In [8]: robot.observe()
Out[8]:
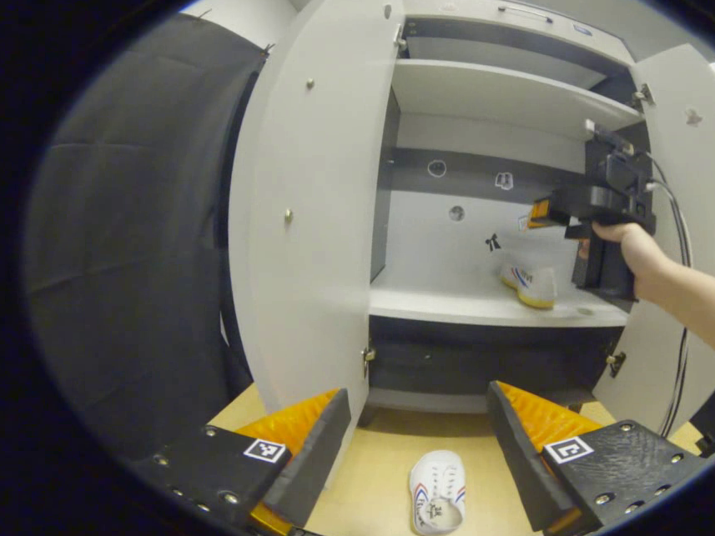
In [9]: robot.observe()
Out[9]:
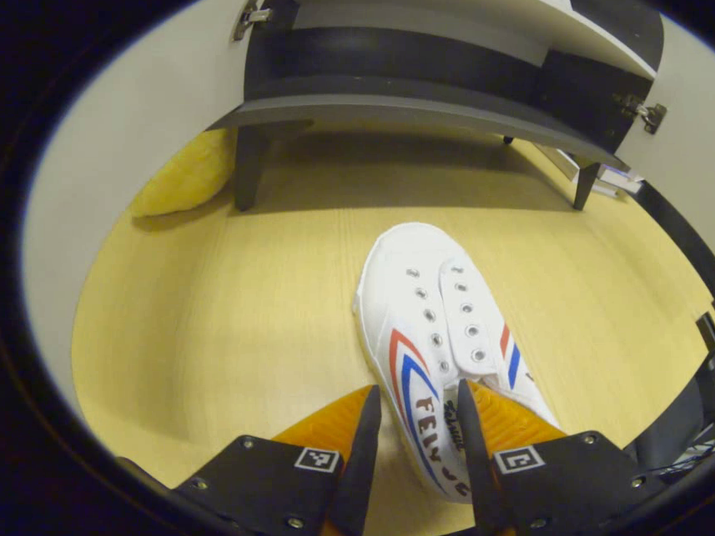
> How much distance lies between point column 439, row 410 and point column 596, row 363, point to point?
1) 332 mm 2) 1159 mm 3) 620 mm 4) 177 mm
4) 177 mm
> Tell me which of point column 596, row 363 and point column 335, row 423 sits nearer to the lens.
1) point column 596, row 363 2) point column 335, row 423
2) point column 335, row 423
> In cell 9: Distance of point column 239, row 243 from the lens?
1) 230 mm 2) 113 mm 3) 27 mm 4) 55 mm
1) 230 mm
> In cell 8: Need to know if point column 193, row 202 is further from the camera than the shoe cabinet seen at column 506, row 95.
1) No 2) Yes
2) Yes
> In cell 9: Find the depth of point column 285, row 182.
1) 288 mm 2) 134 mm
1) 288 mm
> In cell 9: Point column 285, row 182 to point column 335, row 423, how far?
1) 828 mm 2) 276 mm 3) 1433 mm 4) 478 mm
2) 276 mm
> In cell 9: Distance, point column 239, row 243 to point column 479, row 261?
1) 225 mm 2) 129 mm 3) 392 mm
1) 225 mm
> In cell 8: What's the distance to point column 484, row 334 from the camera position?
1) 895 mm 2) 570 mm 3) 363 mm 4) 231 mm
2) 570 mm
